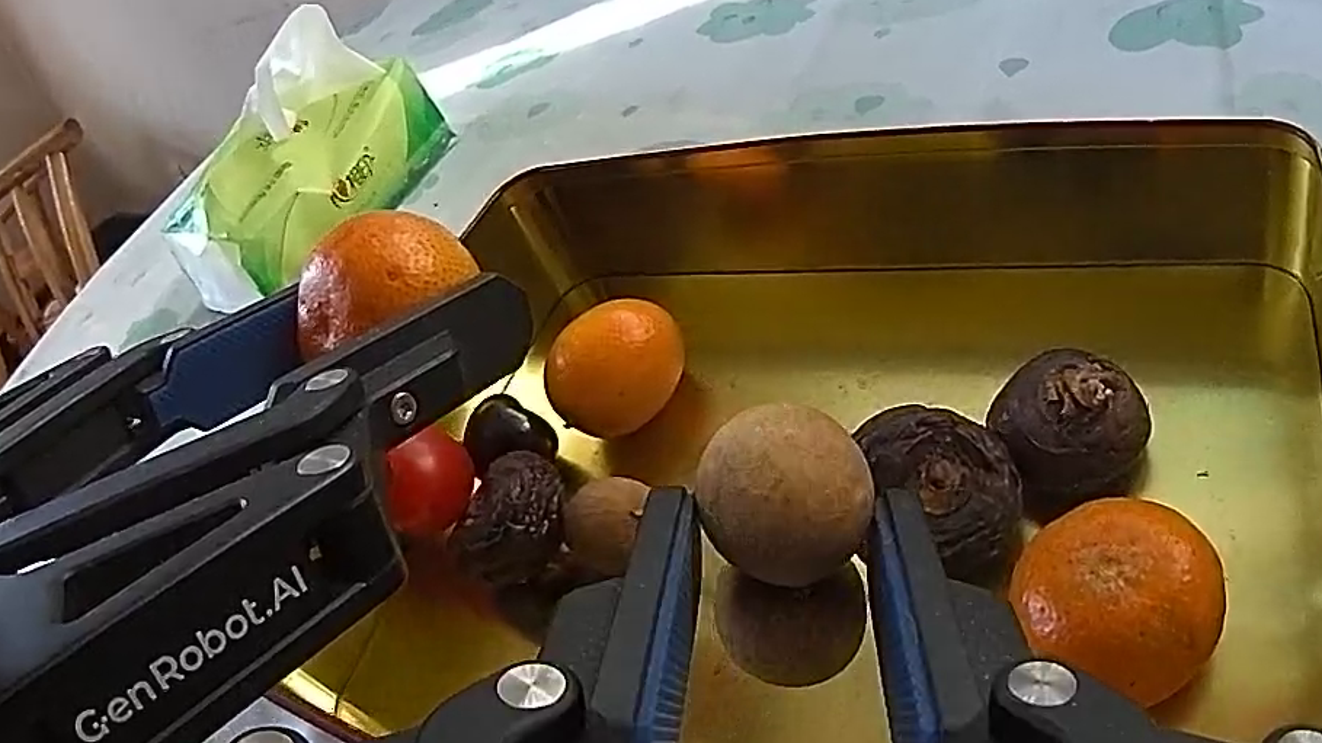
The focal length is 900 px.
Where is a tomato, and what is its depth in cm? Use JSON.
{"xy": [432, 482], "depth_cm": 21.2}
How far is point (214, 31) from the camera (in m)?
1.192
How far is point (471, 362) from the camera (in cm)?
14.9
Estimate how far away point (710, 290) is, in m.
0.281
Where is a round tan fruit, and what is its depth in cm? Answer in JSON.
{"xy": [780, 482], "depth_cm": 11.1}
